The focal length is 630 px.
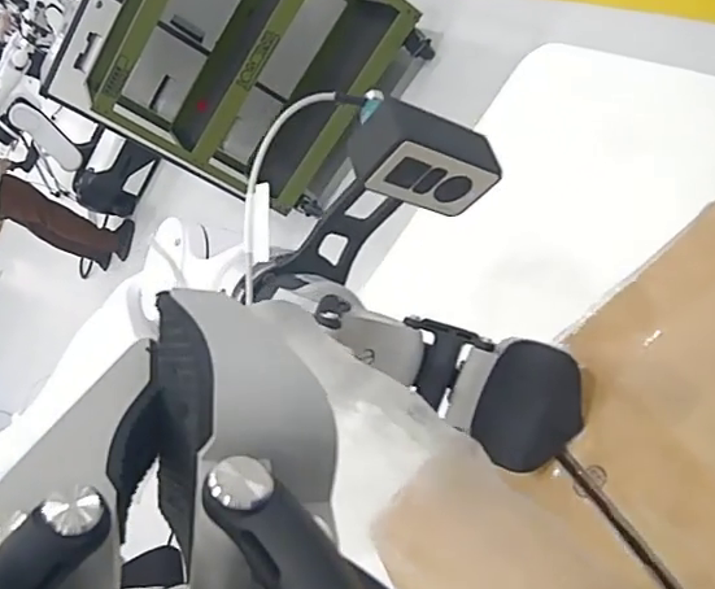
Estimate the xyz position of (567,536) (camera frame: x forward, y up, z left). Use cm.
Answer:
(29.1, -10.5, -9.0)

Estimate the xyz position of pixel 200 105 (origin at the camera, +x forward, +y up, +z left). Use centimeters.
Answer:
(174.2, 54.0, 44.5)

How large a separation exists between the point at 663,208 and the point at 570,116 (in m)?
0.129

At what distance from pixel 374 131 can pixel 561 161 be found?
0.323m

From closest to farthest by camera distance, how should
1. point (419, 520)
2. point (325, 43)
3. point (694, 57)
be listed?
point (419, 520) → point (694, 57) → point (325, 43)

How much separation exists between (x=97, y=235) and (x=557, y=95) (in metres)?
2.769

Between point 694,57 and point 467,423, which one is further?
point 694,57

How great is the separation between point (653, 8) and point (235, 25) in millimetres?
997

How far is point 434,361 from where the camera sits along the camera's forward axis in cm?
31.6

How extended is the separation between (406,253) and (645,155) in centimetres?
22.7

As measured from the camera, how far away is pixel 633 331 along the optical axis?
11.95 inches

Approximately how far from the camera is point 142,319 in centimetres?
40.3

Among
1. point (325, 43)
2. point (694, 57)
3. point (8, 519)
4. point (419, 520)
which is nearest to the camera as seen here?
point (8, 519)

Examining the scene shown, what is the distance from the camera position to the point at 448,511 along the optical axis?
1.116 feet

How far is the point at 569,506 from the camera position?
294mm

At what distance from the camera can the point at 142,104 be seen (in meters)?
1.833

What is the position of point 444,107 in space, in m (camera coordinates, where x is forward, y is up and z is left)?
(1.692, 0.469, -0.203)

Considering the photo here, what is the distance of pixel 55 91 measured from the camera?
1.719m

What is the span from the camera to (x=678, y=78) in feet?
1.769

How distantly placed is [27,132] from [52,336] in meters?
1.256

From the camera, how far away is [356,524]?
38.4cm

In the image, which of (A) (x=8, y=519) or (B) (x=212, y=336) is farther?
(B) (x=212, y=336)

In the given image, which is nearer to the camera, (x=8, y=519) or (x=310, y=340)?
(x=8, y=519)
